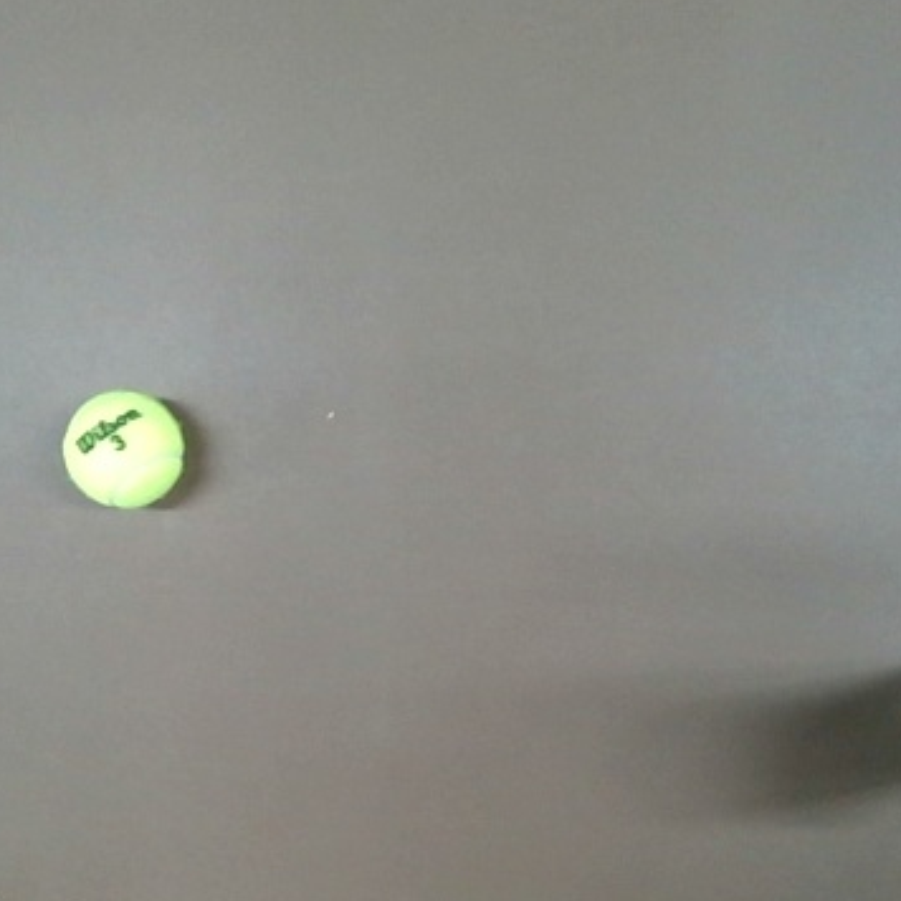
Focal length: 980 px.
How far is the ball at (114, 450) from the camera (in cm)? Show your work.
True span ≈ 6.8 cm
Opposite edges: (64, 450), (183, 450)
Span in the image = 183 − 64 = 119 px
Depth = focal length × true span ÷ span in the image = 980 × 6.8 ÷ 119 = 56.0 cm
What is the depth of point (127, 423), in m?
0.56
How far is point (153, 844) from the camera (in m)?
0.66
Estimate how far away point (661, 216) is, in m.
0.57
